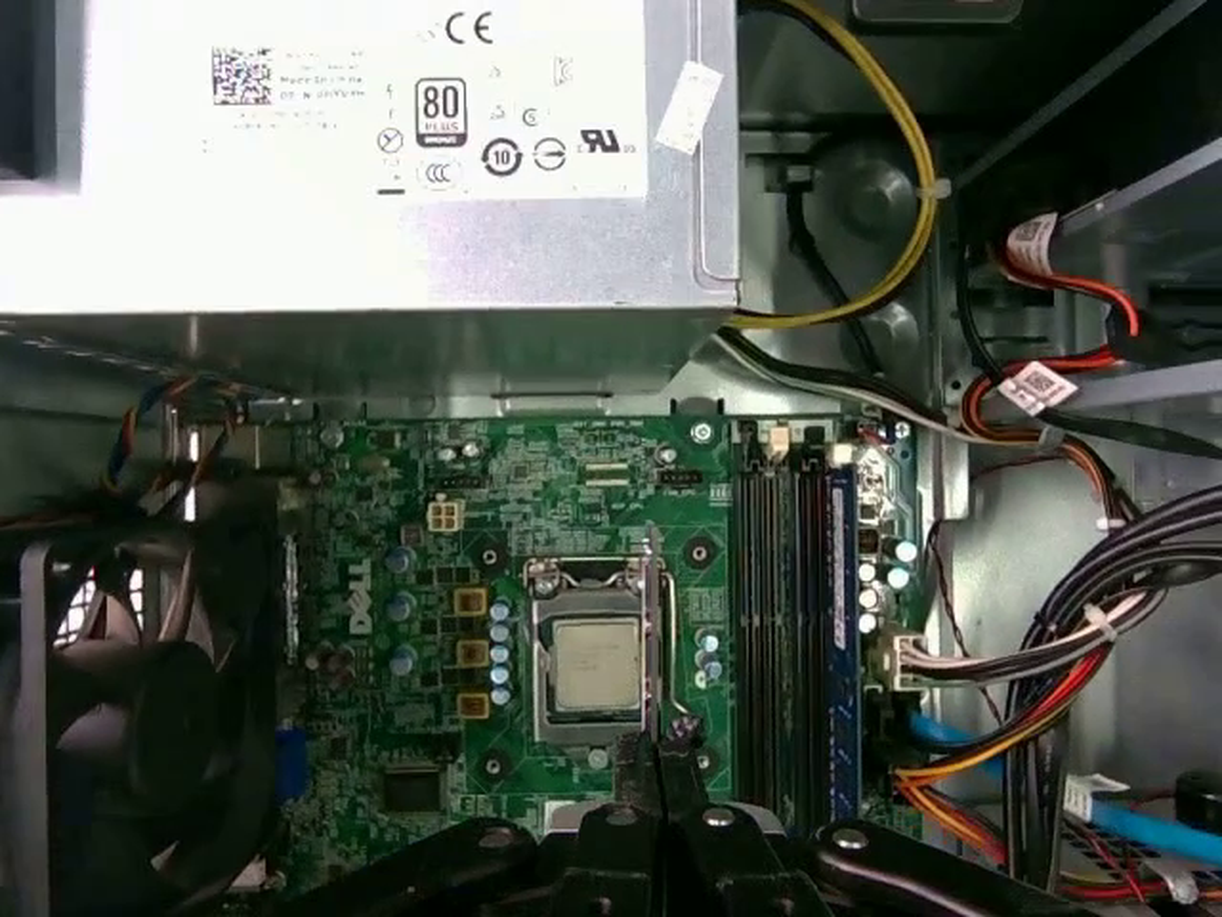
- If the robot picked up the grey power-supply box located at (308, 195) and carried it over to the fan located at (159, 715), would it move up or down in the image?
- down
- Which side is the fan located at (159, 715) on compared to the CPU socket located at (596, 610) in the image, right or left?
- left
- Consider the CPU socket located at (596, 610). Is the grey power-supply box located at (308, 195) to its right or its left in the image?
- left
- In terms of width, is the CPU socket located at (596, 610) larger than 0.03 m? True or false?
- true
- Which way, closer to the camera or farther from it, must the grey power-supply box located at (308, 195) be carried to arrive at the CPU socket located at (596, 610)?
- farther
- Toward the grey power-supply box located at (308, 195) in the image: is the CPU socket located at (596, 610) moved up or down?
- up
